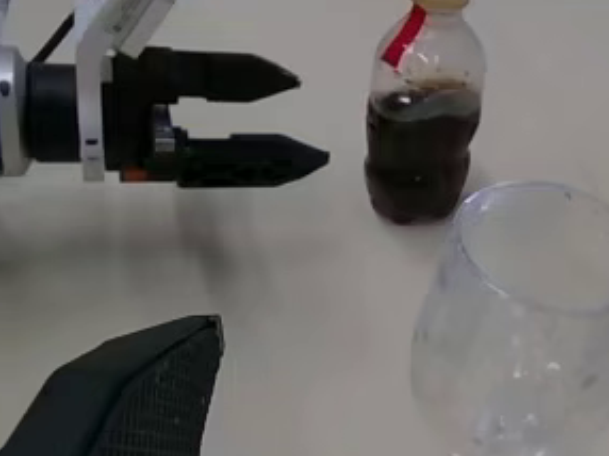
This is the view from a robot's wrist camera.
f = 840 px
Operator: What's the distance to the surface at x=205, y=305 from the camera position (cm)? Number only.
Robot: 44.7
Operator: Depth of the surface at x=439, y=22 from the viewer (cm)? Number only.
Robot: 43.2
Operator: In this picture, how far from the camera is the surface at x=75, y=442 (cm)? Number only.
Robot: 7.0
